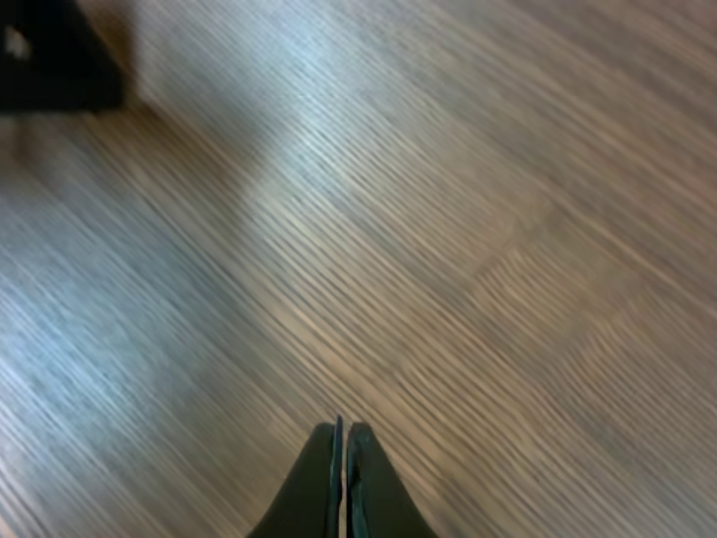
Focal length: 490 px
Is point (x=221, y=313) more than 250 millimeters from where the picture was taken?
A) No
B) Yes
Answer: A
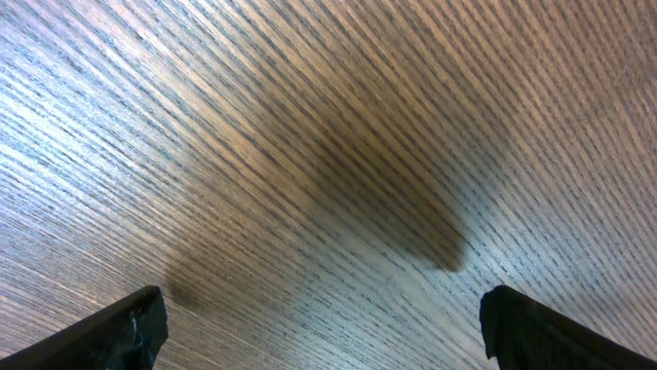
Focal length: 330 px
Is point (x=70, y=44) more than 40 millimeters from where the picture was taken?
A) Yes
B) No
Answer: A
